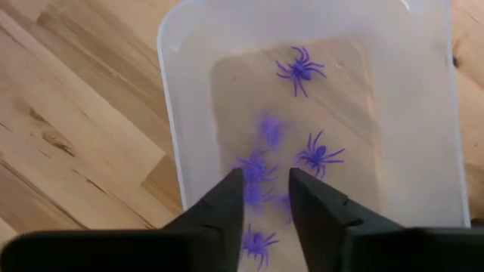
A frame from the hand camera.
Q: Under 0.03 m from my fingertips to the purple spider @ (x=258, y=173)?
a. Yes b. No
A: b
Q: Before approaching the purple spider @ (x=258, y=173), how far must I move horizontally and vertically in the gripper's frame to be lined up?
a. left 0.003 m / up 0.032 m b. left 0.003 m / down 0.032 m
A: b
